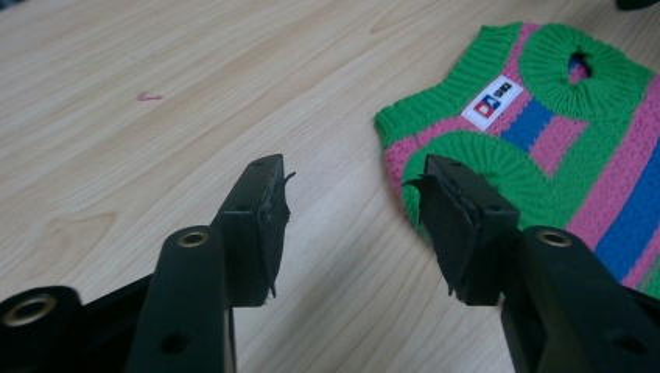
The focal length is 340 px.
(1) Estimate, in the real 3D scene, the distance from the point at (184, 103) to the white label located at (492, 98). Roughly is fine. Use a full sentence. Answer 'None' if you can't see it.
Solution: The Euclidean distance from the point at (184, 103) to the white label located at (492, 98) measures 16 cm.
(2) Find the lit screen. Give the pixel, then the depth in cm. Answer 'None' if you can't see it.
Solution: None
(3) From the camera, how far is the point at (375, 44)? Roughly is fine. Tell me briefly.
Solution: The camera depth at the point at (375, 44) is 20 cm.
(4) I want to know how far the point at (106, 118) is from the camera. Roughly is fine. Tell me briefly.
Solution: The camera depth at the point at (106, 118) is 17 cm.
